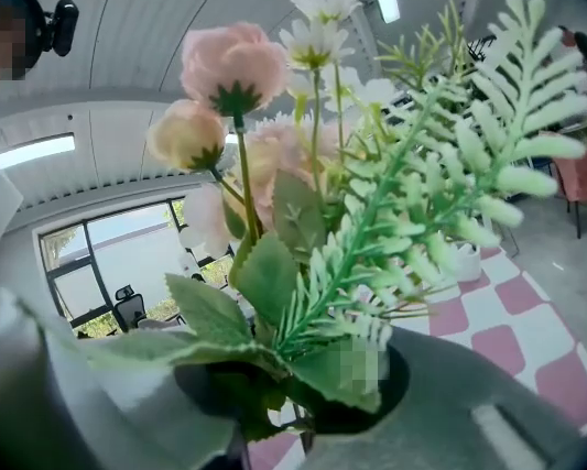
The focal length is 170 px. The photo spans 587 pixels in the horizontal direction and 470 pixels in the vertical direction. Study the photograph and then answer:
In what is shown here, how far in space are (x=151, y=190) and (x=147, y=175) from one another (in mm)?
313

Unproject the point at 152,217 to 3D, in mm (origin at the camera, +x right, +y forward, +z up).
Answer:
(-2823, 2735, 324)

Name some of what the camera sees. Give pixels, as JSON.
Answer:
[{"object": "flowers", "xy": [310, 200]}]

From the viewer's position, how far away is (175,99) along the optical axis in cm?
123.2

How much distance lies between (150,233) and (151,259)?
49.5 cm

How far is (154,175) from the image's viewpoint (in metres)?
2.418

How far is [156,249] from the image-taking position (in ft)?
8.904

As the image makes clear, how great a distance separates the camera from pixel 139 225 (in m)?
2.534

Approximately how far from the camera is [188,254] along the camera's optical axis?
8.496 feet

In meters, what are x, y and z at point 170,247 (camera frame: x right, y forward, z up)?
(-2.469, 2.895, -0.265)

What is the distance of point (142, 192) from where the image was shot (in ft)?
7.689

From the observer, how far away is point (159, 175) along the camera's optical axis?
249.6 centimetres

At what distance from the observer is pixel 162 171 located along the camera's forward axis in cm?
244.2
